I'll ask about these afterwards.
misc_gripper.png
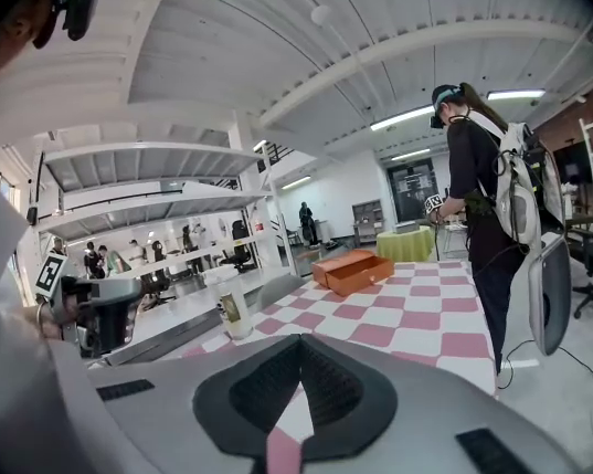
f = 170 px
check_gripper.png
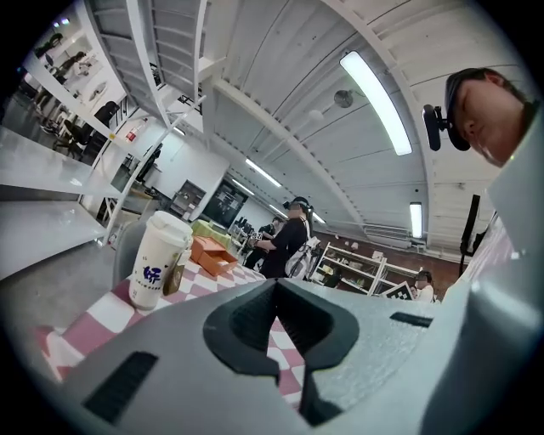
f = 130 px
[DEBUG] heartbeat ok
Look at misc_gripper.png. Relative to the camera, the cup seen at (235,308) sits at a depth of 0.37 m.
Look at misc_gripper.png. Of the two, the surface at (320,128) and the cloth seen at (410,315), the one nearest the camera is the cloth seen at (410,315).
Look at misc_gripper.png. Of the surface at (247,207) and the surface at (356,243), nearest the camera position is the surface at (247,207).
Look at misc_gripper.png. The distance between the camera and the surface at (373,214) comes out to 4.79 m.
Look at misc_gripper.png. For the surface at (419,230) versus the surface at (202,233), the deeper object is the surface at (202,233).
